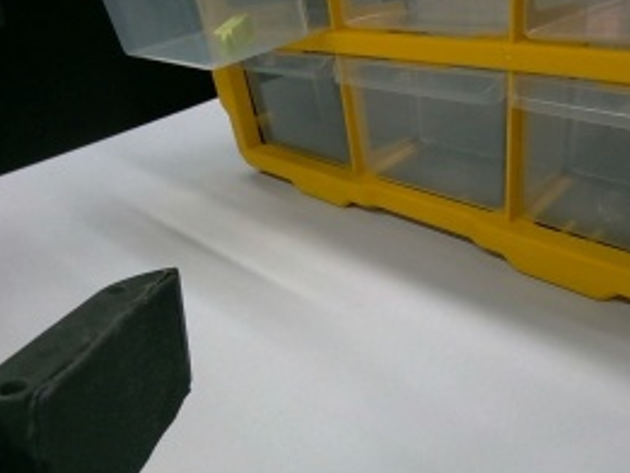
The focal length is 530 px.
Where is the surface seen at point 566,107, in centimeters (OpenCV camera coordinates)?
(10.9, -5.6, 21.6)

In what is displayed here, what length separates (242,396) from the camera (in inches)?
9.62

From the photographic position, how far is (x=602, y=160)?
0.229 metres

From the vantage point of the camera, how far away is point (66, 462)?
6.6 cm

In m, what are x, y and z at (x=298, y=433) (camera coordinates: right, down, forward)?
(-0.006, 0.082, 0.219)

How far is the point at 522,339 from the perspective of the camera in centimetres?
23.5

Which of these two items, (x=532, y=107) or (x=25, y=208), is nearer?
(x=532, y=107)

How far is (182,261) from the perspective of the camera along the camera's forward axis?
0.362 metres

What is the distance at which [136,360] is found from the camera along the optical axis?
8.1cm

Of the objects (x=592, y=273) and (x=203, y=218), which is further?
(x=203, y=218)

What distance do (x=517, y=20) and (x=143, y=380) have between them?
0.220m

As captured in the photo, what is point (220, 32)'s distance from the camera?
0.928 ft

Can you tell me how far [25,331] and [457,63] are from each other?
0.286m

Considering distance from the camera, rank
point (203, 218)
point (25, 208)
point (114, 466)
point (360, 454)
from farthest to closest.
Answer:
1. point (25, 208)
2. point (203, 218)
3. point (360, 454)
4. point (114, 466)

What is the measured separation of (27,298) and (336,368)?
225 mm

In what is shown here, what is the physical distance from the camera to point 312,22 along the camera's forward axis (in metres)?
0.315

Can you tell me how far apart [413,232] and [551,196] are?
0.315 ft
